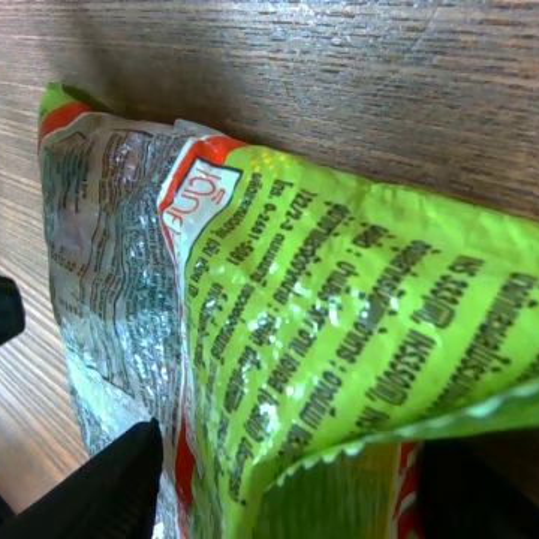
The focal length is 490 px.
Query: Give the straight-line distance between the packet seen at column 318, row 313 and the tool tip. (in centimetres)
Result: 3.6 cm
